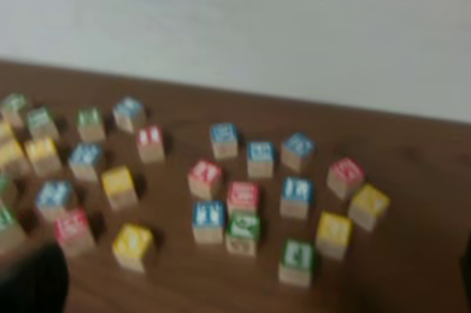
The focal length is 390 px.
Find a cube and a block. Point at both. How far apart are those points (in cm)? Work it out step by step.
Cube: pixel (133, 243), depth ≈ 38.4 cm
Block: pixel (334, 230), depth ≈ 39.8 cm
Difference in the image plane ≈ 20.1 cm
Depth difference = 39.8 − 38.4 = 1.4 cm
Straight-line distance = √(difference in the image plane² + depth difference²) = √(20.1² + 1.4²) = 20.1 cm
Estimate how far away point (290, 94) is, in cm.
60.1
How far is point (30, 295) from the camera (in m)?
0.079
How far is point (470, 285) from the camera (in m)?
0.093
